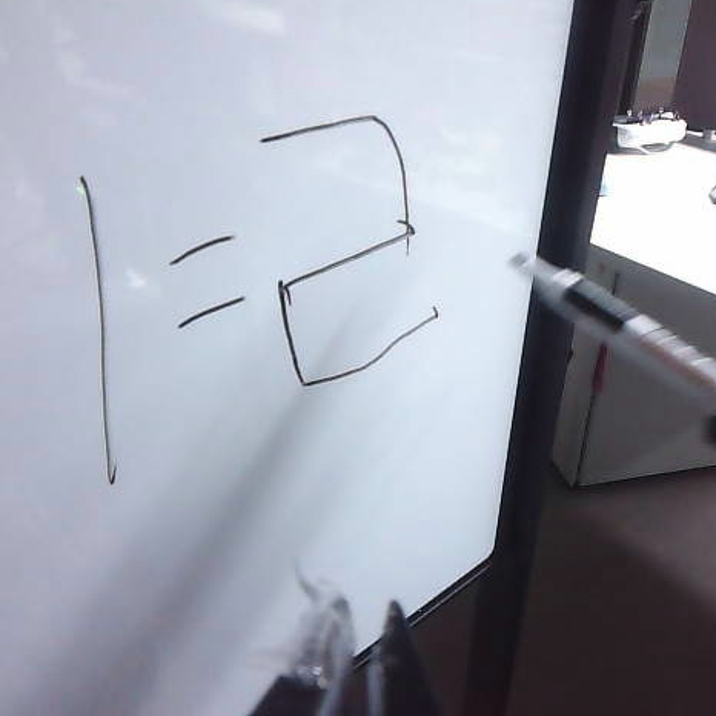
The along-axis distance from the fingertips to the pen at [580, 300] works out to 20.0 cm.
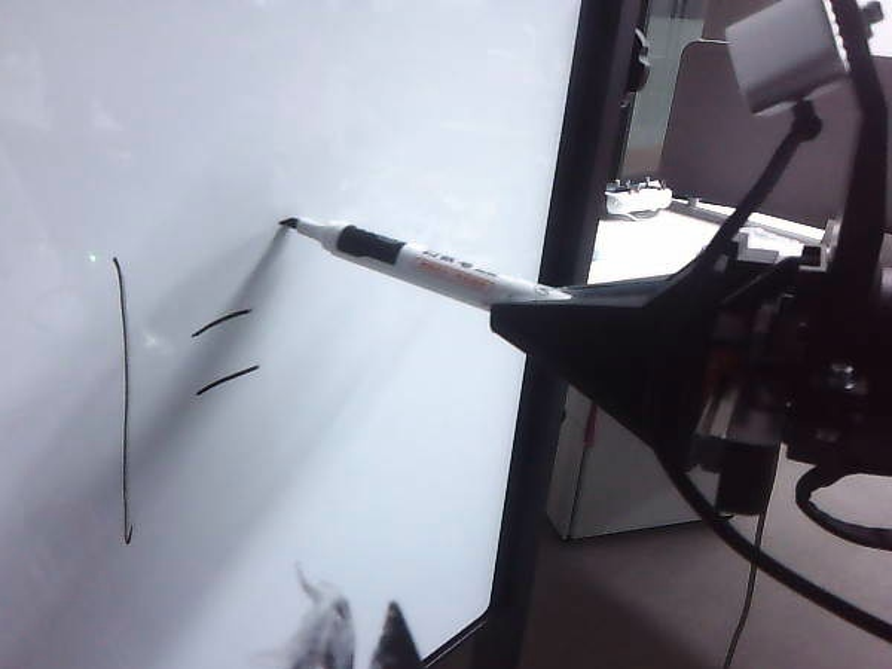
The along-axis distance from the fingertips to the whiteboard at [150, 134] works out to 18.4 cm.
